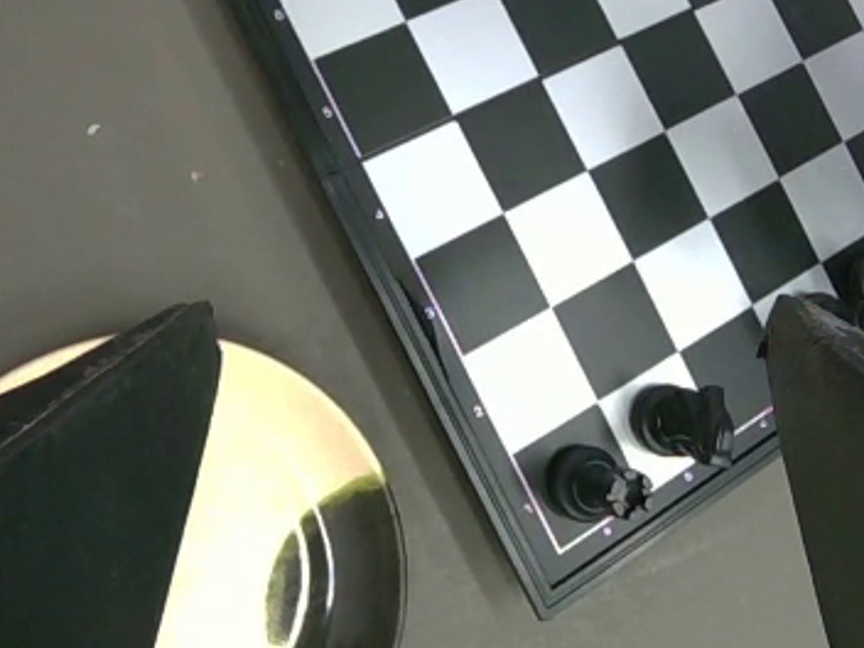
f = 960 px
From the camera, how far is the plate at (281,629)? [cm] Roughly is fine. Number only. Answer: 29
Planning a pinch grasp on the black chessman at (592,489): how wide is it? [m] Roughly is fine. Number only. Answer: 0.02
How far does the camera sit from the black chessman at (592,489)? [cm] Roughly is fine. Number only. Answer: 30
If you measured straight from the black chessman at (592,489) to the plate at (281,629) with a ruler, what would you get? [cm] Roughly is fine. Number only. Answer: 10
